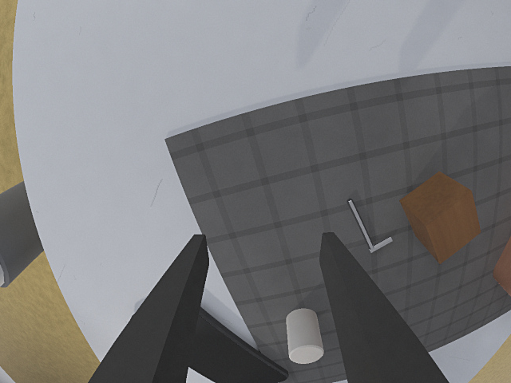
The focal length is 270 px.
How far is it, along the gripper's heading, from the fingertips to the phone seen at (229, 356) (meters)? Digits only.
0.031

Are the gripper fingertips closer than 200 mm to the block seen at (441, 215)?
yep

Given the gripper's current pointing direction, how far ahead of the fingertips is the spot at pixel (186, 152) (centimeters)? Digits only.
4.5

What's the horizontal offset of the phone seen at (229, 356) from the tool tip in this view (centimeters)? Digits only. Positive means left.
3.1

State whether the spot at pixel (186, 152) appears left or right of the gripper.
left

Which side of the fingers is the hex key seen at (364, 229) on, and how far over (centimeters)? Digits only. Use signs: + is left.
-6.4

